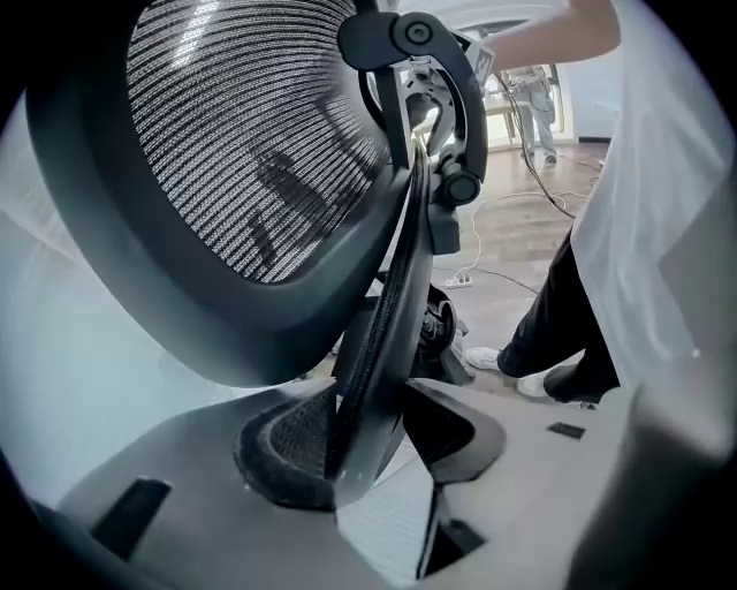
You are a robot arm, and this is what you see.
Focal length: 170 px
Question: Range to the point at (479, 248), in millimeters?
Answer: approx. 1160 millimeters

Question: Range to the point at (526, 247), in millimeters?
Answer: approx. 979 millimeters

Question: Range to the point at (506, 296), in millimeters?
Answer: approx. 910 millimeters

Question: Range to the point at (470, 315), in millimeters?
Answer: approx. 967 millimeters

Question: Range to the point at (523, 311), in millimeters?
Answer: approx. 823 millimeters

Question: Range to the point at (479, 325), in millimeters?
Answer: approx. 912 millimeters

